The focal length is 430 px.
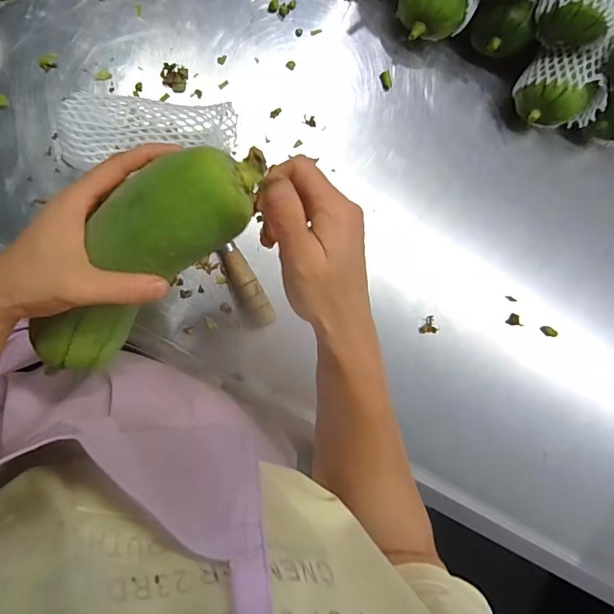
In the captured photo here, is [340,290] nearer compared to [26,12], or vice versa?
[340,290]

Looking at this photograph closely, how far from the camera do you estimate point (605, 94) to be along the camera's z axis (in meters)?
0.48

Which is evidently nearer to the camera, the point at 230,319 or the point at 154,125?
the point at 154,125

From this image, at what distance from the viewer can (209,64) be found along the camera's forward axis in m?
0.44

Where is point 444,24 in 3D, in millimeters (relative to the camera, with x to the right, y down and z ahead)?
(151, -317, 460)

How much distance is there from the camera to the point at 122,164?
24.8cm

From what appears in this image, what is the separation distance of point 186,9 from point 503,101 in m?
0.40

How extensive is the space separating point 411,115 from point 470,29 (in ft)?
0.39

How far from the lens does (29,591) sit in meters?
0.18

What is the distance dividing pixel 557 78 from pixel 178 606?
1.851 feet

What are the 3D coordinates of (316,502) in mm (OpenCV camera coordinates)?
(2, 123, 311)

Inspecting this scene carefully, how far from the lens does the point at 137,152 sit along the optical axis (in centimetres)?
25.0

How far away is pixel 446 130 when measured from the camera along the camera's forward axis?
1.699 ft

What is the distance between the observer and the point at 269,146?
46.9 centimetres

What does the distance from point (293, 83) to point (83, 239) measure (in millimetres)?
338

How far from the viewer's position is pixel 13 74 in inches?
15.36

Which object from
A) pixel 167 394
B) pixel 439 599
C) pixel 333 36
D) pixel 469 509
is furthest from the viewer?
pixel 469 509

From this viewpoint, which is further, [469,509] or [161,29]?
[469,509]

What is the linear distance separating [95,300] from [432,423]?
1.369 feet

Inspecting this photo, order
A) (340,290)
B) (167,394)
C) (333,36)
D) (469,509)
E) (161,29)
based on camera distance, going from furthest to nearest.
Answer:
(469,509), (333,36), (161,29), (167,394), (340,290)

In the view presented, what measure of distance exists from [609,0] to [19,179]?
2.007ft

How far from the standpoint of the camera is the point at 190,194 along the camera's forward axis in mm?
226

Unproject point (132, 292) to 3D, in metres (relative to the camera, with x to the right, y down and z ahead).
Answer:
(-0.105, -0.010, 0.247)
